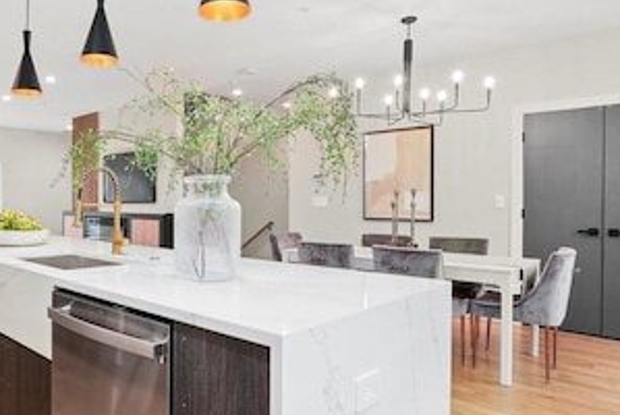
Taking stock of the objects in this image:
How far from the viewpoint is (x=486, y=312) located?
3998 mm

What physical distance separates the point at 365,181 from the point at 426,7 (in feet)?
7.48

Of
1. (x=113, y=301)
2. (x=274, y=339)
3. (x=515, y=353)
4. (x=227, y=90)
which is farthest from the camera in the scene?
(x=227, y=90)

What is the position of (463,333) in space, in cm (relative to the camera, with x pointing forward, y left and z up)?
(466, -116, -102)

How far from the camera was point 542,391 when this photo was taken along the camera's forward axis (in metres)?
3.48

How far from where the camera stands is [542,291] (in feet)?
12.3

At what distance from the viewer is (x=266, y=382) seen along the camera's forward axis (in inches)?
40.3

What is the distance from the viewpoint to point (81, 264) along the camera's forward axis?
83.5 inches

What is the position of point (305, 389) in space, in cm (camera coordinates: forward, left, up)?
(106, 2, -36)

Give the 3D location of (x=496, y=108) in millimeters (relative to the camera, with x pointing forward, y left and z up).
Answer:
(5363, -1621, 911)

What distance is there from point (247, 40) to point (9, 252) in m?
2.97

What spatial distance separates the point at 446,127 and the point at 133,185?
15.1 ft

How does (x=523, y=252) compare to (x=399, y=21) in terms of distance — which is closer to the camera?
(x=399, y=21)

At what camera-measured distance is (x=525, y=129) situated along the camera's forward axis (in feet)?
17.2

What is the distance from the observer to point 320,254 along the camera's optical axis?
3844mm

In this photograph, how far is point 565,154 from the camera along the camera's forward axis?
507 centimetres

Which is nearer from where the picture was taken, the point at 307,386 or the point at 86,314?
the point at 307,386

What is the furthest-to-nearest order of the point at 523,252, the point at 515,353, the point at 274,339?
1. the point at 523,252
2. the point at 515,353
3. the point at 274,339

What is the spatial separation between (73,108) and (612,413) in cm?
717

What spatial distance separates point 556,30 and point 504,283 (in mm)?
2417

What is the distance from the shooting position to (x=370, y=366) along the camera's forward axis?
1.27 metres

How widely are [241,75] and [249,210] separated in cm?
335

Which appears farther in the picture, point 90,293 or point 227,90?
point 227,90
